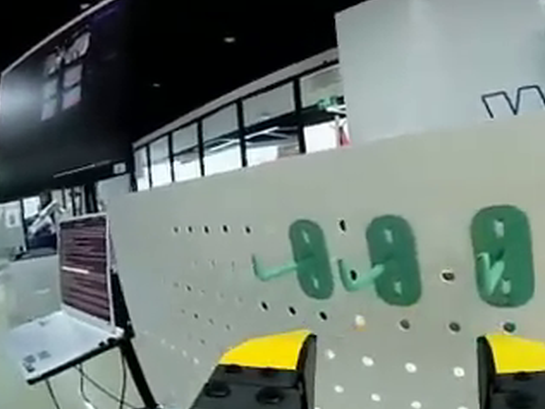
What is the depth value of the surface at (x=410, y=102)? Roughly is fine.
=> I'd say 2.5 meters.
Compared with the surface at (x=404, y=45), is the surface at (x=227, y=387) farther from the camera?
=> no
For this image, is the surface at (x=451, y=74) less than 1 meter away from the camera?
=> no
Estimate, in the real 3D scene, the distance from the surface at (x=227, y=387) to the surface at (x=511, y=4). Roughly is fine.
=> The distance is about 2.9 meters.
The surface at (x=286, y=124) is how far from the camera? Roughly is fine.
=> 4.3 meters, roughly.
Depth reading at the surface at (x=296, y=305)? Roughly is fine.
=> Somewhere near 0.2 meters.
